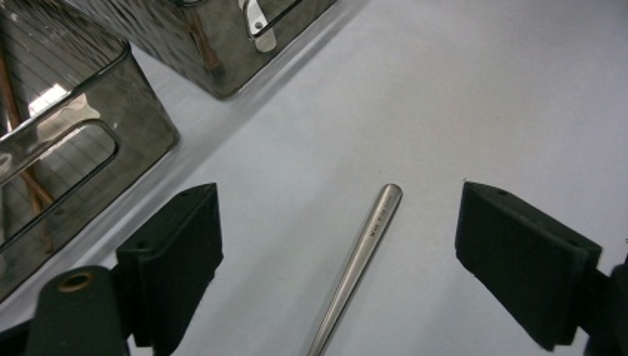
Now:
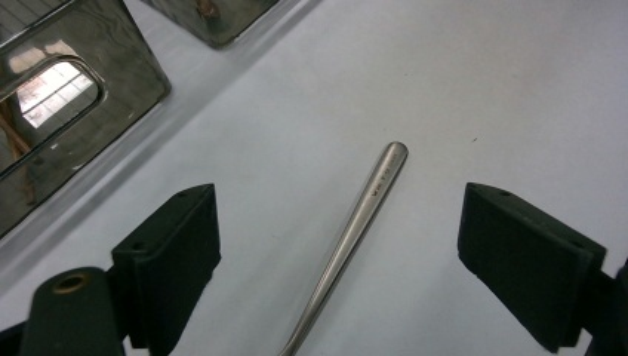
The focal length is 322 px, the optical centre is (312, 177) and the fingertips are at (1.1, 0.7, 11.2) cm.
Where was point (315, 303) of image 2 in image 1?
[324, 332]
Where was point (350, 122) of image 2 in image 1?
[347, 166]
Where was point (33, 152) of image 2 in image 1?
[55, 204]
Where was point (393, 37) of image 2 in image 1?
[384, 85]
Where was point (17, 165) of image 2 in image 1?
[40, 217]
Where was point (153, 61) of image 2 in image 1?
[164, 115]
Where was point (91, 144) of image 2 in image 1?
[105, 193]
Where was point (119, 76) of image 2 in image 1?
[134, 131]
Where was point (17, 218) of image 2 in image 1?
[35, 266]
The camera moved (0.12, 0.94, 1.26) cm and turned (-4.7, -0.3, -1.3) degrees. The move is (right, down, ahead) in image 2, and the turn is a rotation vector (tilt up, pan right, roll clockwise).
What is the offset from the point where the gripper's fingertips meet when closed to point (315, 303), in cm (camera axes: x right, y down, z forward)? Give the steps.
Match in image 1: (324, 332)
Lens distortion: small
With the camera's turn undone = (324, 332) rotated by (4.7, 0.3, 1.3) degrees = (322, 301)
Parallax in x = 322 − 315 = 7 px, too small to triangulate
Depth ≈ 15.6 cm
Right of the camera = (x − centre x) × depth ÷ focal length = (315 − 312) × 15.6 ÷ 322 = 0.1 cm
Down from the camera = (y − centre y) × depth ÷ focal length = (303 − 177) × 15.6 ÷ 322 = 6.1 cm
From the fingertips = (right, down, depth) − fingertips = (0.1, 6.1, 15.6) − (1.1, 0.7, 11.2) = (-1.0, 5.4, 4.4) cm
Would closing now pinch that exact spot? no
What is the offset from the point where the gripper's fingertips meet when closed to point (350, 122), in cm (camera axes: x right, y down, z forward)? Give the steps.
Match in image 1: (347, 166)
Lens distortion: small
With the camera's turn undone = (347, 166) rotated by (4.7, 0.3, 1.3) degrees = (349, 140)
Parallax in y = 140 − 122 = 18 px
Pixels from centre = 140 − 177 = -37 px
Depth = (focal length × move down − pixels from centre × move ahead) ÷ parallax = (322 × 0.94 − (-37) × 1.26) ÷ 18 = (302.68 − (-46.62)) ÷ 18 = 349.3 ÷ 18 = 19.4 cm
Right of the camera = (x − centre x) × depth ÷ focal length = (350 − 312) × 19.4 ÷ 322 = 2.3 cm
Down from the camera = (y − centre y) × depth ÷ focal length = (122 − 177) × 19.4 ÷ 322 = -3.3 cm
From the fingertips = (right, down, depth) − fingertips = (2.3, -3.3, 19.4) − (1.1, 0.7, 11.2) = (1.2, -4.0, 8.2) cm
Would closing now pinch that exact spot? no
